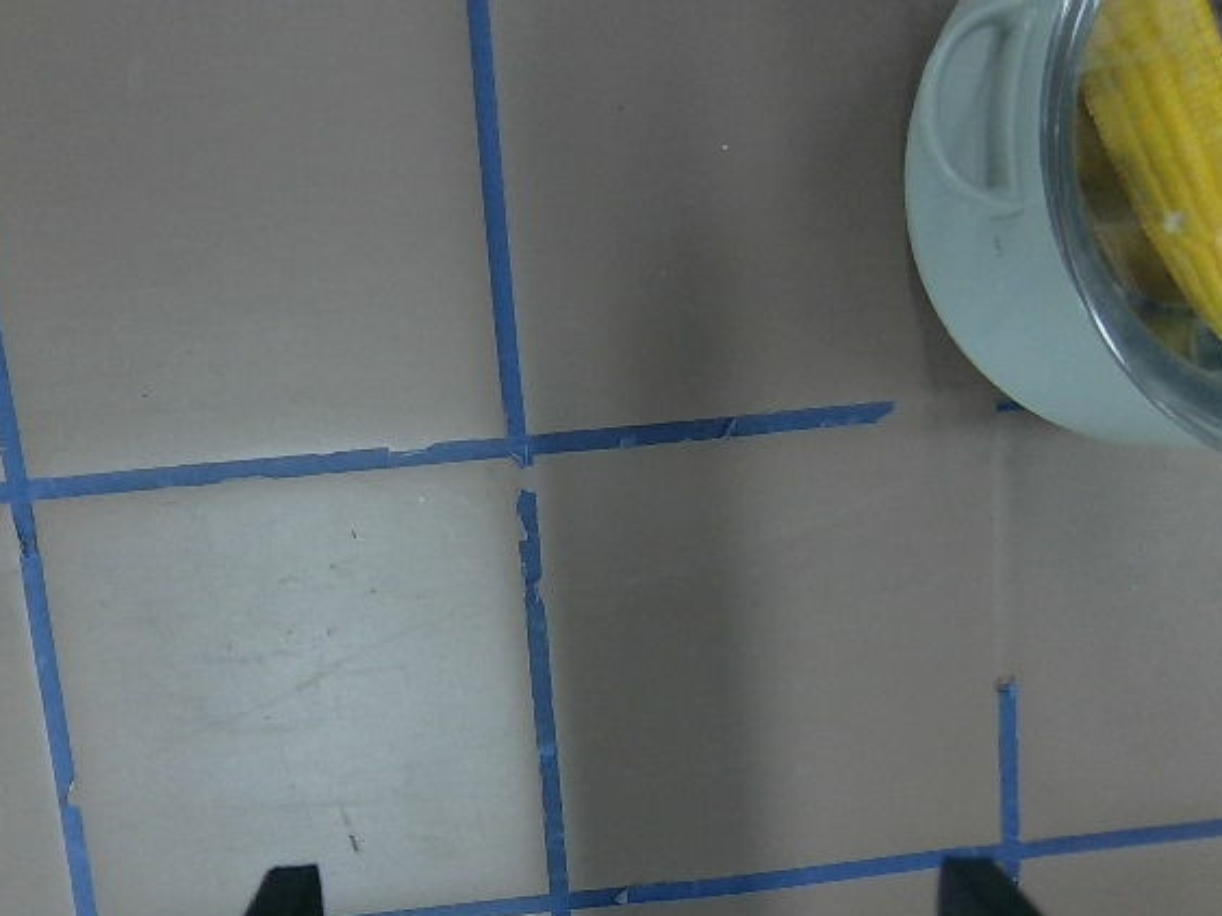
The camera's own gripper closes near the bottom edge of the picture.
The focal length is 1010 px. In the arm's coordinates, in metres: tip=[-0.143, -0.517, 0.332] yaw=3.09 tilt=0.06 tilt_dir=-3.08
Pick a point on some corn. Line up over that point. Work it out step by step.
Corn: at (1157, 77)
Spot straight below the gripper: (533, 569)
Offset right in the image: about 0.240 m
Offset up in the image: about 0.199 m
Image right, in the arm's axes = (cos(yaw), sin(yaw)) = (cos(3.09), sin(3.09)) = (-0.999, 0.052)
Image up, in the arm's axes = (-sin(yaw), cos(yaw)) = (-0.052, -0.999)
Move = offset right * image right + offset up * image up = 0.240 * (-0.999, 0.052) + 0.199 * (-0.052, -0.999) = (-0.250, -0.186) m
New position = tip + move = (-0.143, -0.517) + (-0.250, -0.186) = (-0.393, -0.703) m
Length of the move = sqrt((-0.250)^2 + (-0.186)^2) = 0.312 m
Already lined up (within 0.02 m)? 0.312 >= 0.02, so no
